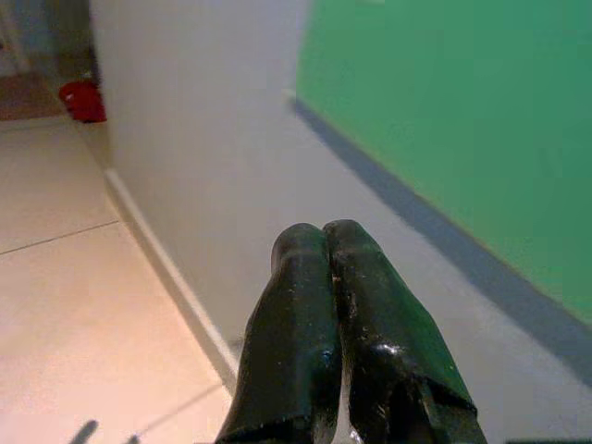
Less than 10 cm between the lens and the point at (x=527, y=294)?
No

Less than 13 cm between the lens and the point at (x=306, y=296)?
Yes

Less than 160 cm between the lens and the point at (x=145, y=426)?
Yes

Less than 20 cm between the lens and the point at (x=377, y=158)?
No

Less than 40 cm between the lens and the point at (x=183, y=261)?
No

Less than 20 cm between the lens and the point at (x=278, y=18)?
No

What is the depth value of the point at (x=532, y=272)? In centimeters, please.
23.0 cm

